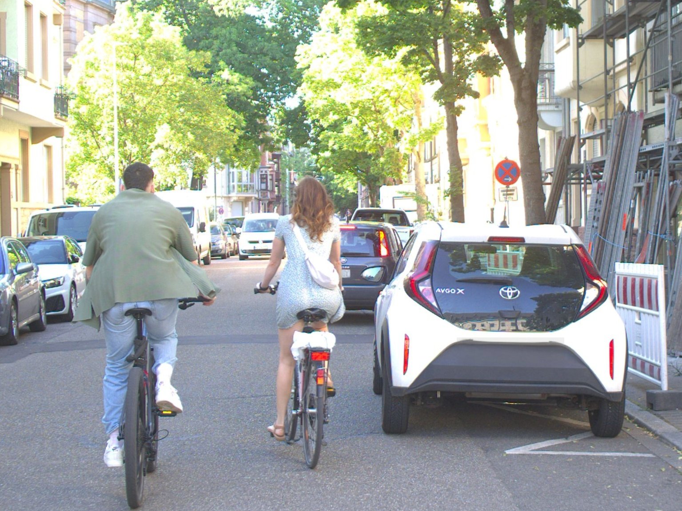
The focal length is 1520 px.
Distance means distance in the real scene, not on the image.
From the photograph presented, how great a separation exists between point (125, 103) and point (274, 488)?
59.5m

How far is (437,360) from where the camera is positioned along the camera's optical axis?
34.2 feet

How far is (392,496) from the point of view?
28.4 ft

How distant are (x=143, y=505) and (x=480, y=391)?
10.8 ft

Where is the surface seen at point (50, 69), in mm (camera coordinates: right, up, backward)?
(-7754, 4957, -40781)

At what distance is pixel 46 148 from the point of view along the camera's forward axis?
45.2 meters

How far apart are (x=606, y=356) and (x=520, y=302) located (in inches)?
27.1

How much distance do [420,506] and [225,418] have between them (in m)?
3.98

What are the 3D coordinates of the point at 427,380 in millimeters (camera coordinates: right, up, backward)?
(590, -854, -10434)

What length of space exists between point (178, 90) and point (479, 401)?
58.3 meters

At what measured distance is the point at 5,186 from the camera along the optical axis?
3933 centimetres

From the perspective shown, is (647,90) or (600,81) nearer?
(647,90)

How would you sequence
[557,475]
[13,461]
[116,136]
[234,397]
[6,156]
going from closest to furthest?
[557,475]
[13,461]
[234,397]
[6,156]
[116,136]

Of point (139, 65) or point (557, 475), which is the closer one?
point (557, 475)

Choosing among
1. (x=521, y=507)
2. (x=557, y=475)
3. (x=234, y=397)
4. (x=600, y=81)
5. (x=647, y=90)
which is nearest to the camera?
(x=521, y=507)

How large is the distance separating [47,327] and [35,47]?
57.5 feet

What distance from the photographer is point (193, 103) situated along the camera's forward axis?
222 feet

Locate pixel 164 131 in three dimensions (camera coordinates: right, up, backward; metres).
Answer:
(-7.80, 5.43, -67.38)

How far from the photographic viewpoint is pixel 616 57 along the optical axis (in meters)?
32.8

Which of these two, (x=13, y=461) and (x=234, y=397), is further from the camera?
(x=234, y=397)

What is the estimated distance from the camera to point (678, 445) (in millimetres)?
10570

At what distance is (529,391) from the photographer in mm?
10314

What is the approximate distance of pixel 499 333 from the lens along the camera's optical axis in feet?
33.8
